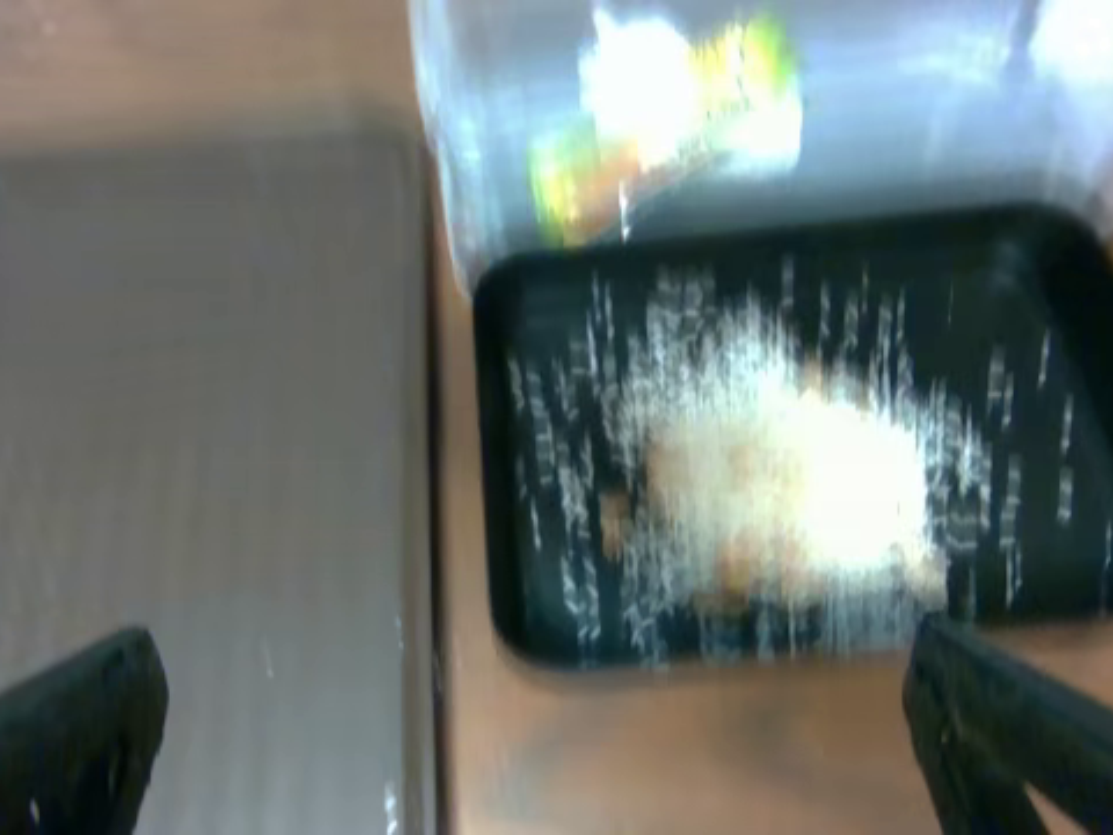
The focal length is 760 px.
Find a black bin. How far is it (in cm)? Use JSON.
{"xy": [553, 465], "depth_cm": 33.4}
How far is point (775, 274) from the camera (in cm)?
35.7
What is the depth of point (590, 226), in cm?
36.5
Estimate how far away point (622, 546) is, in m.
0.32
